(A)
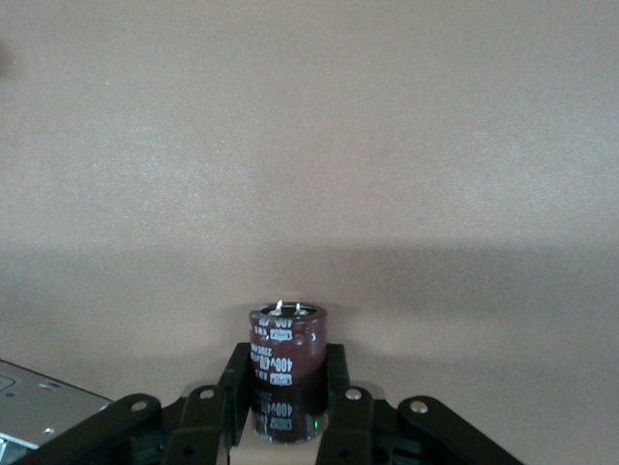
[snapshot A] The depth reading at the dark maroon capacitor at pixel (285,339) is 13.1 centimeters.
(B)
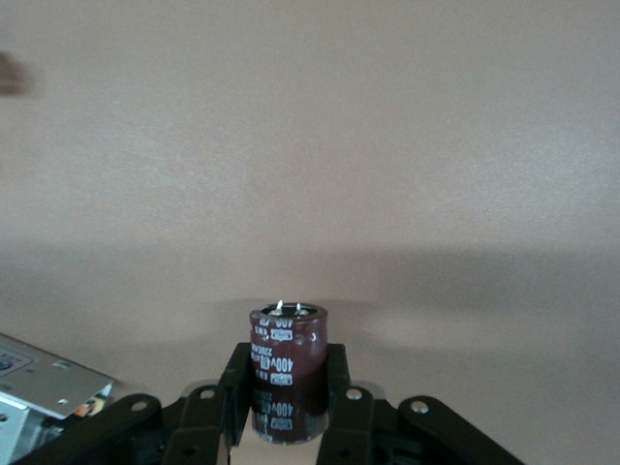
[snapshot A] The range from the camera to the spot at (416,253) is 16.8 centimeters.
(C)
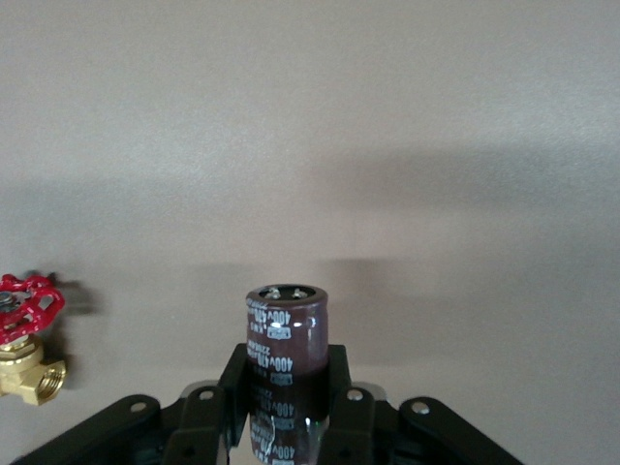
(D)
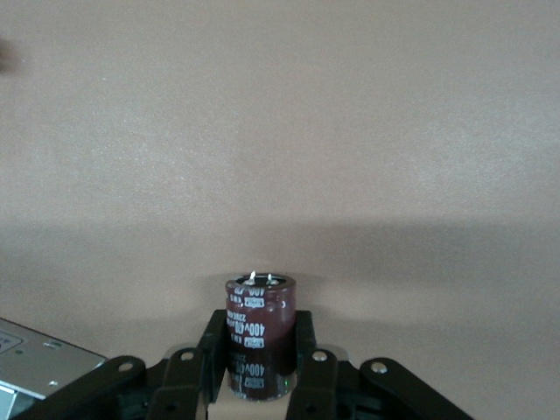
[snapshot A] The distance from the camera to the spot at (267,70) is 16.5 centimeters.
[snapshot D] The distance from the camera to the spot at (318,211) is 17.1 centimeters.
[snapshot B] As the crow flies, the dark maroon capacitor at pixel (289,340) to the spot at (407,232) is 9.1 centimeters.
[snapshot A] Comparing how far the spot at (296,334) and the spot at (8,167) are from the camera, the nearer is the spot at (296,334).
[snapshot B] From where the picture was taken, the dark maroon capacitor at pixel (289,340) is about 12.9 centimeters away.
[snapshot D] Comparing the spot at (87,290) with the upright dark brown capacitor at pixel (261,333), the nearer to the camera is the upright dark brown capacitor at pixel (261,333).
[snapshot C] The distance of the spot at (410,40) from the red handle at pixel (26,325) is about 24.4 centimeters.
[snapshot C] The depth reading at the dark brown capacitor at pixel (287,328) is 13.0 centimeters.
